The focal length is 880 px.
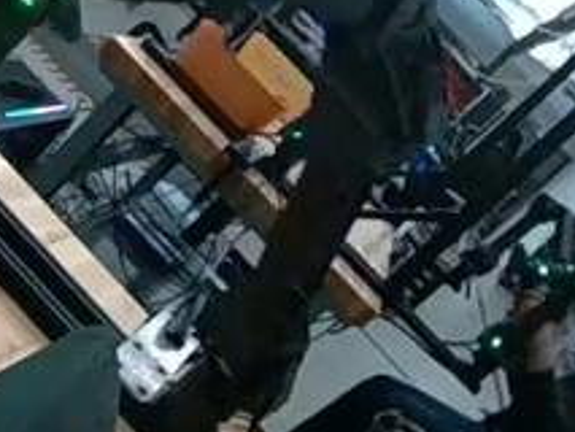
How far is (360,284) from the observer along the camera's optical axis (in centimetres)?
173.5

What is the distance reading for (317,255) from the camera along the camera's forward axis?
622 millimetres

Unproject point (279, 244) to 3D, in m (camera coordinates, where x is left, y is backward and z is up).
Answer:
(0.006, -0.641, -0.021)

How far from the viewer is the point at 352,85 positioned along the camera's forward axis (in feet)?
1.725

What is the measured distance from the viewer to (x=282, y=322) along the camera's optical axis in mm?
668

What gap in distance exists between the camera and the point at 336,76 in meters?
0.531

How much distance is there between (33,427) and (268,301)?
590 mm

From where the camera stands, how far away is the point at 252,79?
1.986 m

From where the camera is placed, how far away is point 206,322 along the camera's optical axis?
71.3 cm

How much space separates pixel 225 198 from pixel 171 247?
1.162 metres

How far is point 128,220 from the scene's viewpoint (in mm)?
2843

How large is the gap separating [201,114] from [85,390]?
5.821ft

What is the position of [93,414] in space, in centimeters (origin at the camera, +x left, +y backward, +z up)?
(2.1, -9.4, -2.1)

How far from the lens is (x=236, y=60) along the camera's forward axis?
1996mm

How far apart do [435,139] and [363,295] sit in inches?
47.09

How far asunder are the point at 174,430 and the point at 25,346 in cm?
14.1

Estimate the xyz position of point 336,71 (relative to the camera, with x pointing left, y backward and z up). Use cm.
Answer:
(-2.9, -52.9, 8.7)
